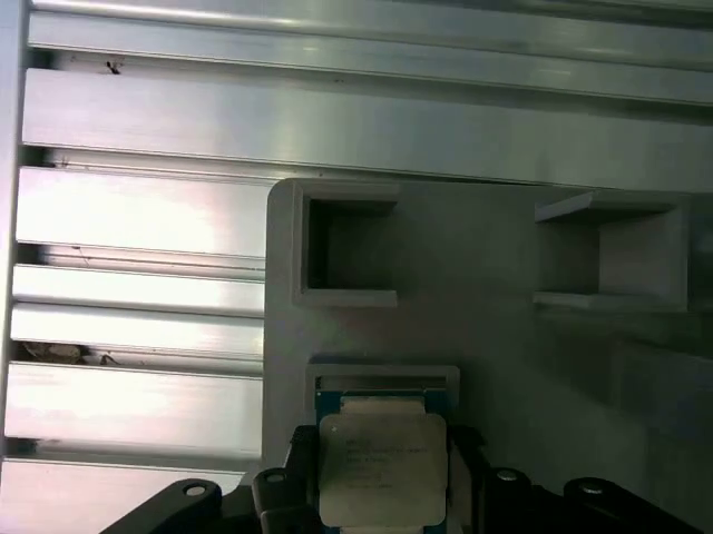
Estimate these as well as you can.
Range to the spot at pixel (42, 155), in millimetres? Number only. 180
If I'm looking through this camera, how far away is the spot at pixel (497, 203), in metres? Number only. 0.176
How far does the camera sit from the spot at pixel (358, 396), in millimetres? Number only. 154
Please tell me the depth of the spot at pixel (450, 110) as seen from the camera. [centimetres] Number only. 18.1
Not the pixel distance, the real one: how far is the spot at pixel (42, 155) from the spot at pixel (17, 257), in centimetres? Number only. 4.3
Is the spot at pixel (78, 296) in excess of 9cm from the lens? yes
